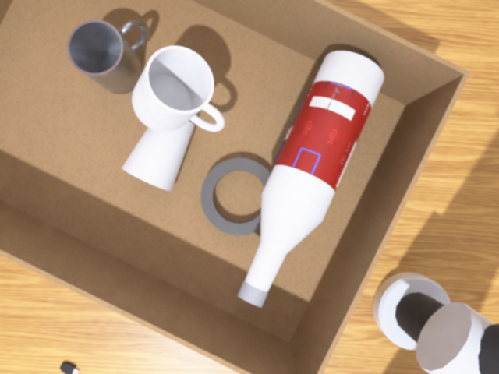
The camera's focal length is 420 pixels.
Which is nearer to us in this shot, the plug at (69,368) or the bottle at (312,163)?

the bottle

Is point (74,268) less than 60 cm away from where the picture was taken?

yep

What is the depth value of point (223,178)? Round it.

62 cm

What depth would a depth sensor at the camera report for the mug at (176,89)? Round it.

55 cm

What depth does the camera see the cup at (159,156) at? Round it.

55 cm

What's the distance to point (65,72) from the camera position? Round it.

62 cm

